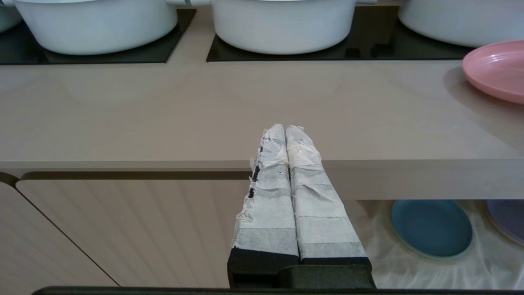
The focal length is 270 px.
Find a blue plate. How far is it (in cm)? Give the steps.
Location: (431, 228)
Edge pixels: (394, 229), (472, 229)
Size in the image = 472 - 394 = 78 px
Real size ≈ 19.2 cm
Depth = focal length * real size / size in the image = 270 * 19.2 / 78 = 66.5 cm
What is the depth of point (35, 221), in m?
0.407
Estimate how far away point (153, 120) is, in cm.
38.8
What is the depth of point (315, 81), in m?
0.464
